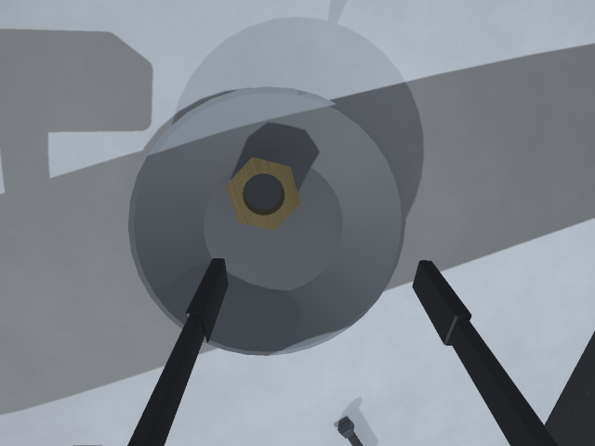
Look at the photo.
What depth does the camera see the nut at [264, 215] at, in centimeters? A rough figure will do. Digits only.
16
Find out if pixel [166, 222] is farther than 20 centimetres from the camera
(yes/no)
No
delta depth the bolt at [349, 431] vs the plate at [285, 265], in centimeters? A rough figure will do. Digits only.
3
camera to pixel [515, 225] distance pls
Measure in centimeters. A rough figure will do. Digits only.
22
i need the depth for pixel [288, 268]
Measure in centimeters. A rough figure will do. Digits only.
19
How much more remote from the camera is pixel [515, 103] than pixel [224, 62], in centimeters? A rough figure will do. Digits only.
4
